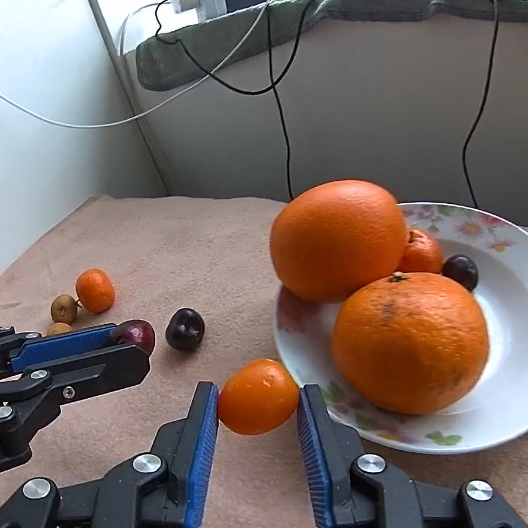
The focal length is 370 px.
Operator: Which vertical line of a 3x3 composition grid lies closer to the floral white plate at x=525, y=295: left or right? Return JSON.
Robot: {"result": "right"}
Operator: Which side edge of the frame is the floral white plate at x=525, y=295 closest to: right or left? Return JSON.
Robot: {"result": "right"}
